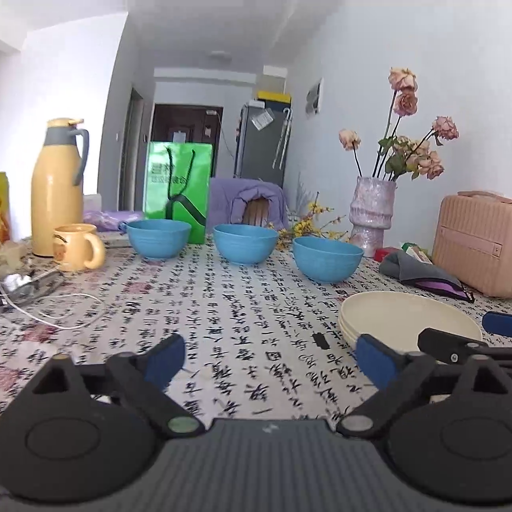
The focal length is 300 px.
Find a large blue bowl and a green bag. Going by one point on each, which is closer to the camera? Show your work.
Large blue bowl: pixel (326, 260), depth ~ 53.5 cm
Green bag: pixel (185, 164), depth ~ 71.9 cm
Compare the depths: 53.5 < 71.9
Answer: large blue bowl
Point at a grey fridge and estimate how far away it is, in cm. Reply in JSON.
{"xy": [256, 146], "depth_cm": 315.5}
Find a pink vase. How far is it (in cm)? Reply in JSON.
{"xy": [373, 201], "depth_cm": 80.9}
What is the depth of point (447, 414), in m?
0.06
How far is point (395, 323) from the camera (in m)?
0.41
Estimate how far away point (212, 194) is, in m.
1.40
